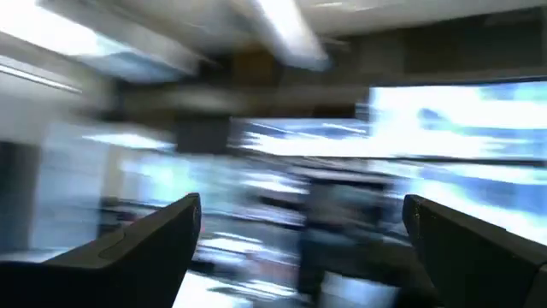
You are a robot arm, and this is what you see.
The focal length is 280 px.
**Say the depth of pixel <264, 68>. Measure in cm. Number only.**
318

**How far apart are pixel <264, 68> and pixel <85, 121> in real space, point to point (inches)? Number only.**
92

